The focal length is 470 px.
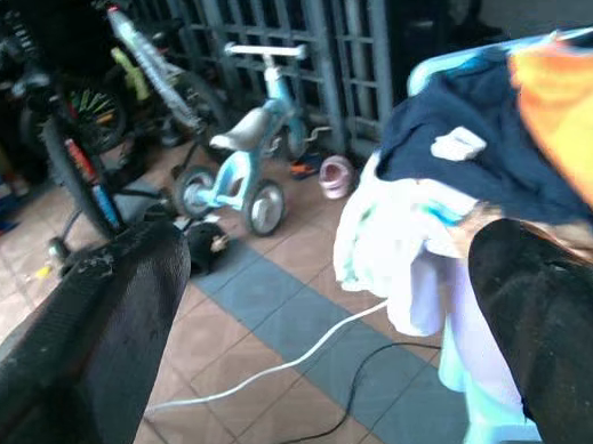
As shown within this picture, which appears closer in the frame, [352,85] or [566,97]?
[566,97]

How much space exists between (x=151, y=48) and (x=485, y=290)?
1.724 metres

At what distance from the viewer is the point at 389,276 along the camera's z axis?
53.0 centimetres

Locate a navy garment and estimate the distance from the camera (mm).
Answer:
(472, 166), 387 mm

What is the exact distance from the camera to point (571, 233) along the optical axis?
0.343 metres

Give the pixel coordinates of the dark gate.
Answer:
[313,15]

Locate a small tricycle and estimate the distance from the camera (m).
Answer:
(241, 166), 1.380 m

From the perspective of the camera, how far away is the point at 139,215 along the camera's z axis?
5.032ft

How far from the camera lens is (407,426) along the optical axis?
892 mm

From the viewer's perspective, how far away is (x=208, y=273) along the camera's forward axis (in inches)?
51.52

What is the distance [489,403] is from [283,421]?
1.540 feet

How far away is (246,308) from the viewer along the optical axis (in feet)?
3.871

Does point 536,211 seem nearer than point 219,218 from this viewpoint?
Yes

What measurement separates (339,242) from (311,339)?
51.7 centimetres

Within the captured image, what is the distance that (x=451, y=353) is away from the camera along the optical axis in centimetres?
86.9

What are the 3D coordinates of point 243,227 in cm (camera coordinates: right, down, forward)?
(-15.8, 1.7, 142.1)

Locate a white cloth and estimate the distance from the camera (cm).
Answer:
(392,240), 47.2 cm

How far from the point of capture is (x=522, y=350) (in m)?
0.081

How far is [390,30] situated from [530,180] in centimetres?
97.9

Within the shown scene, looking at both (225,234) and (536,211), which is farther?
(225,234)

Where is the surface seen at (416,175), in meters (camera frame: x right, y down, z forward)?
(0.113, -0.044, 0.432)
